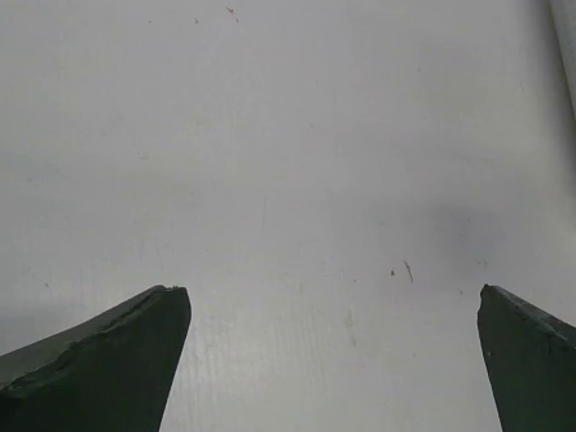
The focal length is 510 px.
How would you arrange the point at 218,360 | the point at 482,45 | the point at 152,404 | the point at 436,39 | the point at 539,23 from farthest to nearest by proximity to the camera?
the point at 539,23, the point at 482,45, the point at 436,39, the point at 218,360, the point at 152,404

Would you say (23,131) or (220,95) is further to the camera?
(220,95)

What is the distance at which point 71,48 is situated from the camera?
280 mm

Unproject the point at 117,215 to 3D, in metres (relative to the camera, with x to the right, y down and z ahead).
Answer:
(-0.088, 0.000, 0.271)

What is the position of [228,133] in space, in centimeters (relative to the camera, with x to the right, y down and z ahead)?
(-3.6, -5.0, 31.6)

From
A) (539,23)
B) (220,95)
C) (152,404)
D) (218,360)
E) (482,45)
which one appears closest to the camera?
(152,404)

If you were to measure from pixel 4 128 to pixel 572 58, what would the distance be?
514mm

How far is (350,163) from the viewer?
0.360 m

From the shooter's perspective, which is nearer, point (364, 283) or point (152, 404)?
point (152, 404)

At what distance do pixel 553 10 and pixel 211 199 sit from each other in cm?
46.8

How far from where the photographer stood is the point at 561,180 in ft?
1.641

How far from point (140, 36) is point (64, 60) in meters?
0.046

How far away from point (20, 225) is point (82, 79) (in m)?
0.085

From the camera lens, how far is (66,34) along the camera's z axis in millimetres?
280

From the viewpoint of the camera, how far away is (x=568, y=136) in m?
0.526

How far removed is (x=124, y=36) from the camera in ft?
0.972

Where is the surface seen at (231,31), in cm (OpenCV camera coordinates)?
(-3.6, -11.8, 33.4)

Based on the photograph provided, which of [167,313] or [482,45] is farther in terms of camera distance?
[482,45]

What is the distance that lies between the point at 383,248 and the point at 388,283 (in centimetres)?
2.5

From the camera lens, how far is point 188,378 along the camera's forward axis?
0.880 feet

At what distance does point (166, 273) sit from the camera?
276mm

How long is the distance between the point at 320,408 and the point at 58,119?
216 millimetres

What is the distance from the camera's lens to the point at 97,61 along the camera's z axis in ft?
0.934
